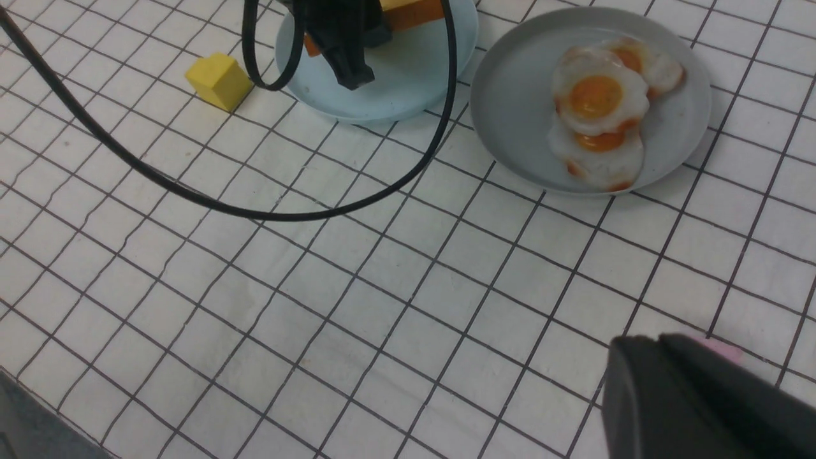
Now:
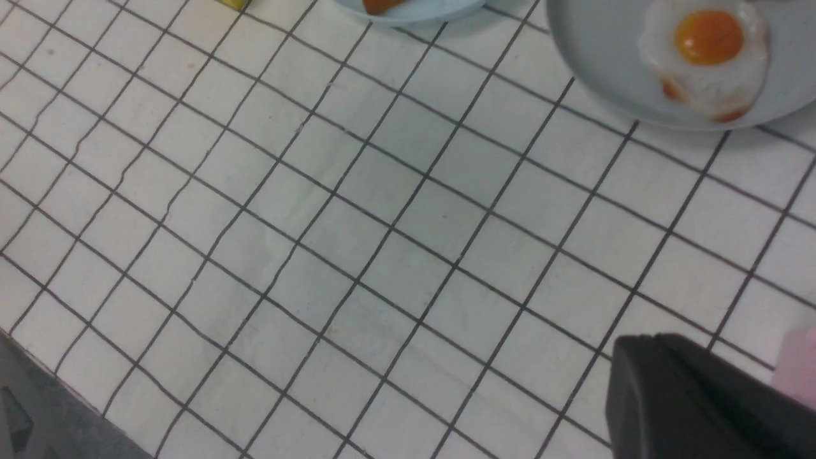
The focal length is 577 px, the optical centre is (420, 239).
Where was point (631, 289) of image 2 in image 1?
[548, 317]
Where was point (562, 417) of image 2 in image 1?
[499, 421]
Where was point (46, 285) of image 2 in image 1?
[52, 334]
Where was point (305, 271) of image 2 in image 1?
[282, 313]
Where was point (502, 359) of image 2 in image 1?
[448, 377]
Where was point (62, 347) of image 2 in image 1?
[65, 386]
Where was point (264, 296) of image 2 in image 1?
[247, 335]
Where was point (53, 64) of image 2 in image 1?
[68, 153]
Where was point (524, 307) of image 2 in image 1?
[465, 334]
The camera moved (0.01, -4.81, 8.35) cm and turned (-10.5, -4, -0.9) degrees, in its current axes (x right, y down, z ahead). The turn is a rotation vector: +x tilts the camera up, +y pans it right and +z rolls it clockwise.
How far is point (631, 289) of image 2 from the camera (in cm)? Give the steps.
In image 1: (548, 317)
Lens distortion: small
Corrected for the turn = (548, 317) rotated by (10.5, 4, 0.9) degrees = (589, 214)
Disparity in y = 214 - 289 = -75 px
Pixels from centre = 214 - 239 = -25 px
Depth = (focal length * move down - pixels from centre * move ahead) / disparity = (577 * (-4.81) - (-25) * 8.35) / (-75) = (-2775.37 - (-208.75)) / (-75) = -2566.62 / (-75) = 34.2 cm
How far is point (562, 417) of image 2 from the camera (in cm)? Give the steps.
In image 1: (499, 421)
Lens distortion: small
Corrected for the turn = (499, 421) rotated by (10.5, 4, 0.9) degrees = (535, 313)
Disparity in y = 313 - 417 = -104 px
Pixels from centre = 313 - 239 = 74 px
Depth = (focal length * move down - pixels from centre * move ahead) / disparity = (577 * (-4.81) - 74 * 8.35) / (-104) = (-2775.37 - 617.9) / (-104) = -3393.27 / (-104) = 32.6 cm
